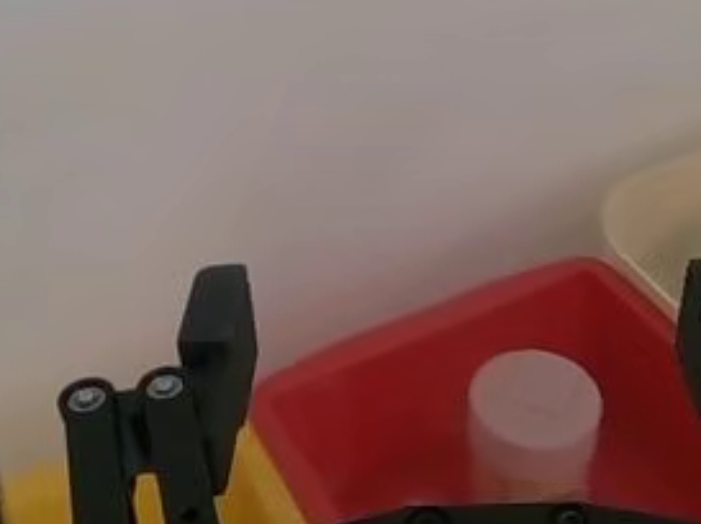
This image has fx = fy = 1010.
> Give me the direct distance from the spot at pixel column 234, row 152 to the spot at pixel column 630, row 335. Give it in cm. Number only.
20.9
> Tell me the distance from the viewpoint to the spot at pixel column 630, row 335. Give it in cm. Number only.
48.2
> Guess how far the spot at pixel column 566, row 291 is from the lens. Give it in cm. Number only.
49.9
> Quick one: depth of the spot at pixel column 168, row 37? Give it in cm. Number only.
37.8
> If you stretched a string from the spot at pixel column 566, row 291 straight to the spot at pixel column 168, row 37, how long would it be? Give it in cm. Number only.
23.4
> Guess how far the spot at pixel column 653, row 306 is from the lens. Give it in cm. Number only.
47.8
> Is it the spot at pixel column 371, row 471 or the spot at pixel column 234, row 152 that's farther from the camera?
spot at pixel column 371, row 471
